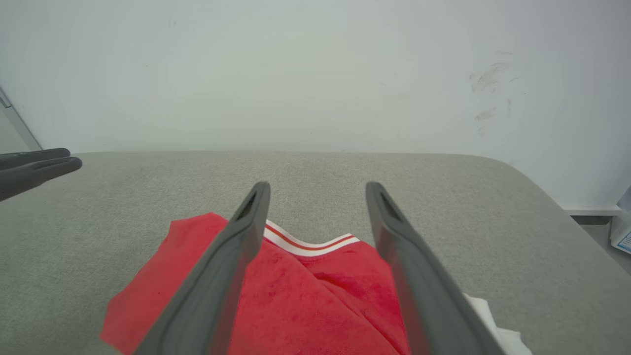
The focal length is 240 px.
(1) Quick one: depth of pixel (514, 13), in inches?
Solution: 18.6 in.
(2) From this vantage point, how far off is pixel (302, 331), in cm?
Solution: 17.3 cm.
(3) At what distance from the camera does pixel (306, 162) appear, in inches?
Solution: 17.8 in.
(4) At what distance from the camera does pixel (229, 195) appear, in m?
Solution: 0.367 m.
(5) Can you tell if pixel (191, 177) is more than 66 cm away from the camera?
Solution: No.
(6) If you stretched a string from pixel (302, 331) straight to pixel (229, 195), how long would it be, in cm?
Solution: 24.4 cm.
